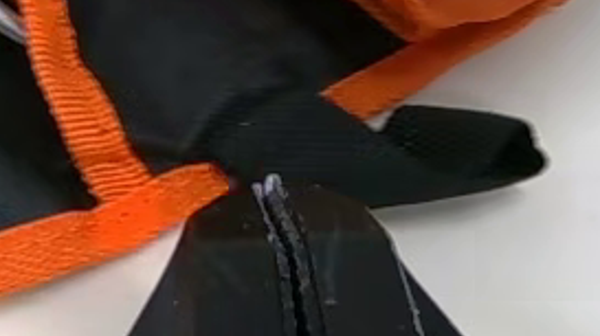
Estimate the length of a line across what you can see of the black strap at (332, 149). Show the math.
Actual span: about 5.8 cm
Edge pixels: (210, 136), (542, 172)
Apparent span = sqrt((542 - 210)^2 + (172 - 136)^2) = 334 px
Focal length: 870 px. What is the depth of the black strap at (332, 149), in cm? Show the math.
Distance = focal length * actual span / apparent span = 870 * 5.8 / 334 = 15.1 cm
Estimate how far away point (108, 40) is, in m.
0.157
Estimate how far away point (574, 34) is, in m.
0.166
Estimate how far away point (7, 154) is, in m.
0.149
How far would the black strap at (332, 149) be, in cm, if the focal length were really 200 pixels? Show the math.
Distance = focal length * actual span / apparent span = 200 * 5.8 / 334 = 3.5 cm
